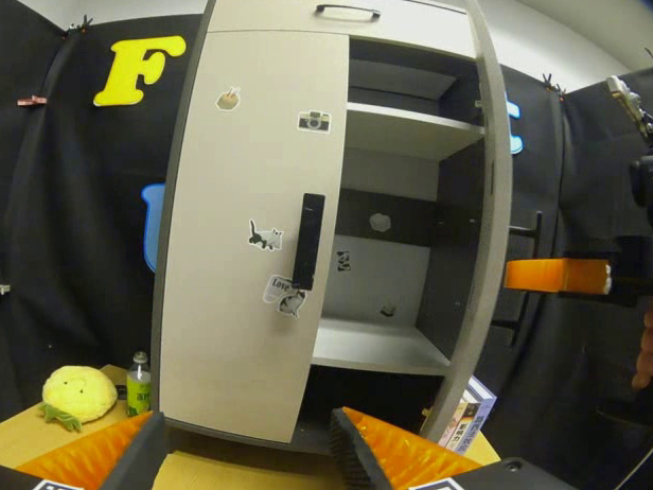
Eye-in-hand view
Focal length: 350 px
From the look of it, pixel (493,106) is 431 mm from the camera.
The camera sees the small green bottle at (138,385) at a depth of 604 mm.
The range from the camera to the pale double-door shoe cabinet at (260,14) is 475 mm.
From where the picture was taken, the yellow plush toy at (77,396) is about 528 mm away.
The distance from the camera to pixel (423,175) is 778 mm.
